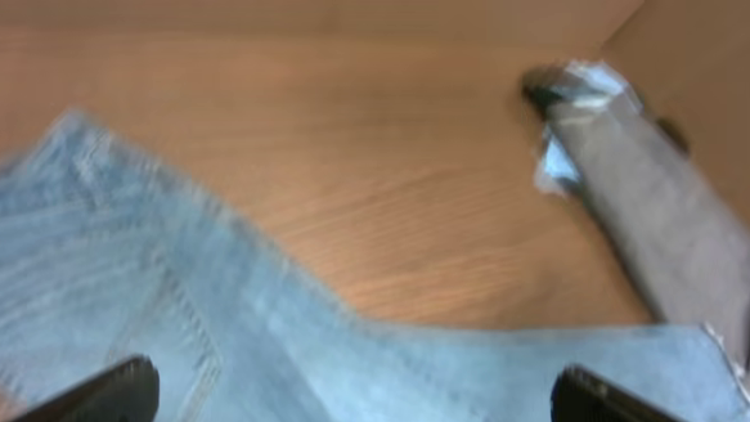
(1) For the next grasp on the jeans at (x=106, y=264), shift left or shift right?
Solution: left
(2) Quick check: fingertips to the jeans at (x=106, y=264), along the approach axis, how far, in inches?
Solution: 9.8
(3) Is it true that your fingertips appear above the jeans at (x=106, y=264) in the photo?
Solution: no
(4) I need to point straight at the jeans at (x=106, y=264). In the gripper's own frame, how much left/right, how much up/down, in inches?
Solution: left: 8.8; down: 4.6
